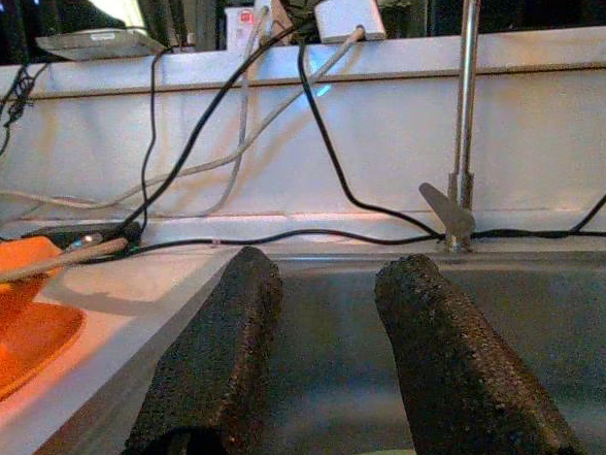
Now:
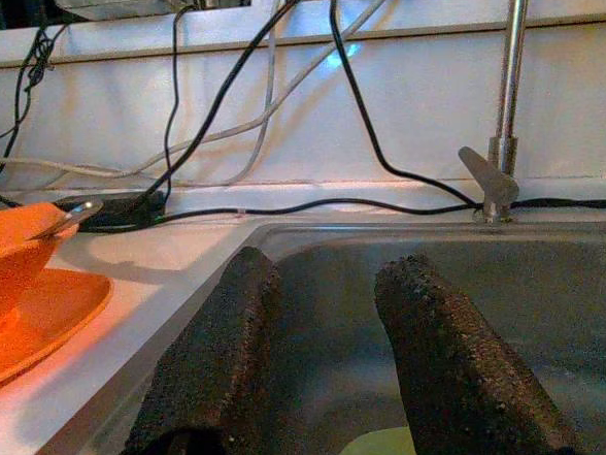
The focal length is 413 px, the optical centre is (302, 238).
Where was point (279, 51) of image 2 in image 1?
[252, 91]
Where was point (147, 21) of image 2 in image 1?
[127, 61]
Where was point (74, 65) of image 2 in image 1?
[54, 101]
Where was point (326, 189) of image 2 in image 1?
[298, 220]
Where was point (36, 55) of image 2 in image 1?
[17, 91]
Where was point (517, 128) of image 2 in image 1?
[473, 165]
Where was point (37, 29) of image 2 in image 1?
[19, 67]
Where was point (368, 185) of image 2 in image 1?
[337, 217]
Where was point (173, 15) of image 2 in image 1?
[152, 57]
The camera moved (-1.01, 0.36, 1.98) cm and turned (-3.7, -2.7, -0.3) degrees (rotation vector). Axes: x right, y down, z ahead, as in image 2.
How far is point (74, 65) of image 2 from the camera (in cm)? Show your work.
Same point in image 1: (54, 101)
Lens distortion: small
Corrected for the turn = (54, 101) rotated by (3.7, 2.7, 0.3) degrees = (75, 74)
Shift in y = 74 - 65 = 9 px, too small to triangulate
Depth ≈ 52.6 cm
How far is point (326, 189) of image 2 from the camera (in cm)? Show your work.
Same point in image 1: (298, 220)
Lens distortion: small
Corrected for the turn = (298, 220) rotated by (3.7, 2.7, 0.3) degrees = (318, 193)
Shift in x = 318 - 326 = -8 px, too small to triangulate
Depth ≈ 51.4 cm
